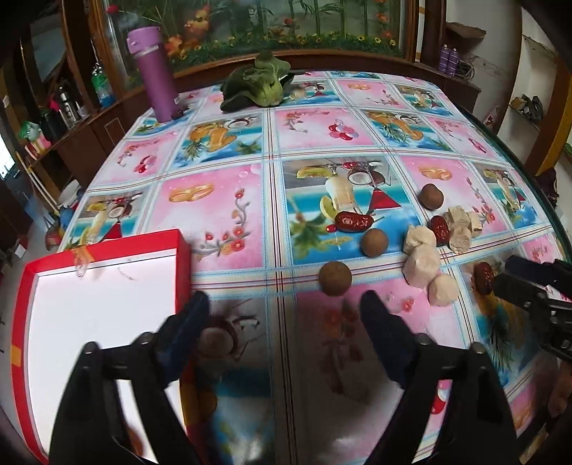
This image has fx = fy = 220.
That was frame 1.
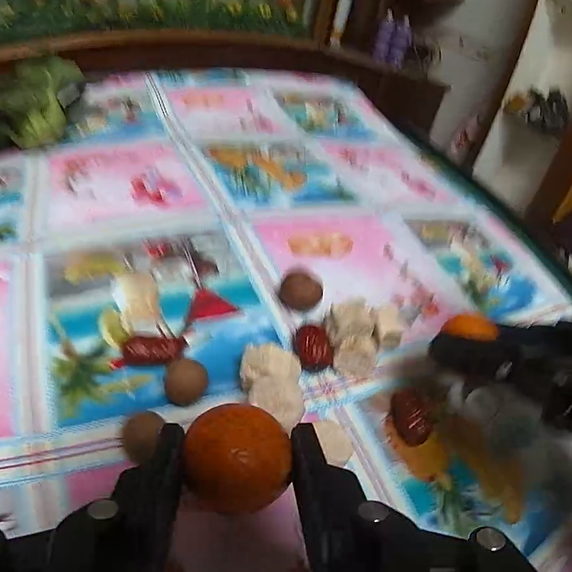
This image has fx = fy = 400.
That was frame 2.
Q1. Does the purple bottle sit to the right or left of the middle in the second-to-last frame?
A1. left

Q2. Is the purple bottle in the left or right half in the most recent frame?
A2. right

